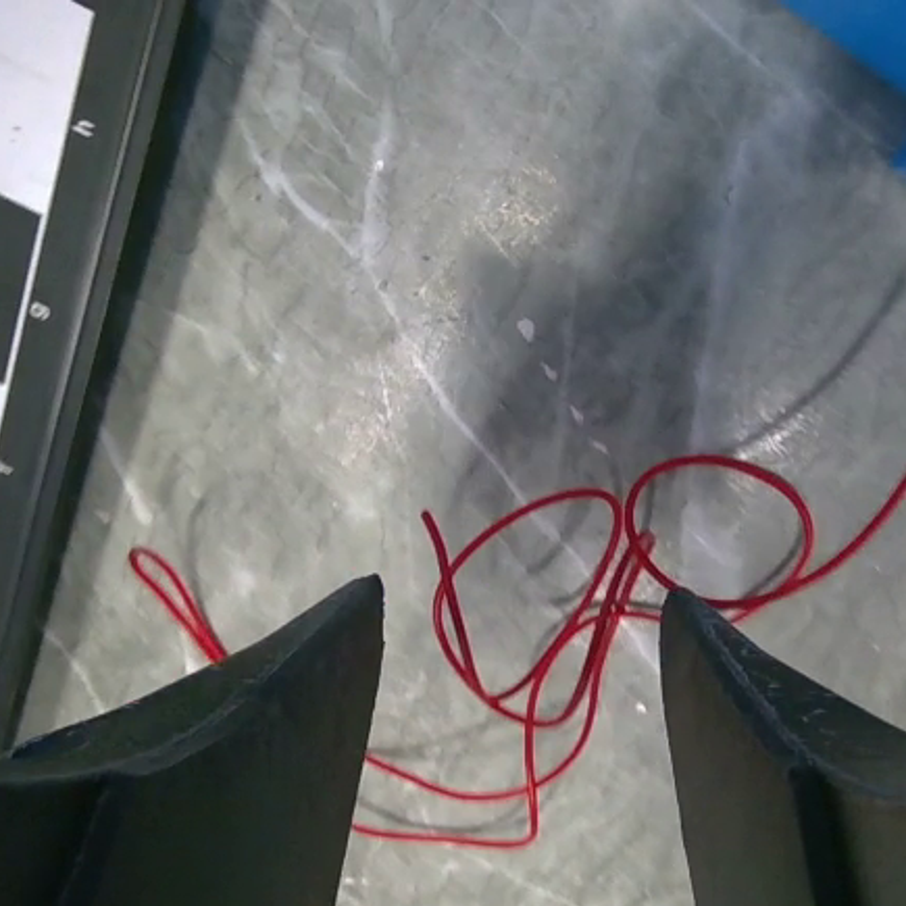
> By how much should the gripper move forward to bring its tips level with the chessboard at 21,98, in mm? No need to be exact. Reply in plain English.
62 millimeters or so.
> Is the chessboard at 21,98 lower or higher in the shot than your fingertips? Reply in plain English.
The chessboard at 21,98 is higher in the shot.
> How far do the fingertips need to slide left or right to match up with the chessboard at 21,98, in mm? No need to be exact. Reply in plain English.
Around 88 millimeters to the left.
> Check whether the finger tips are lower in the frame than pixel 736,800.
No.
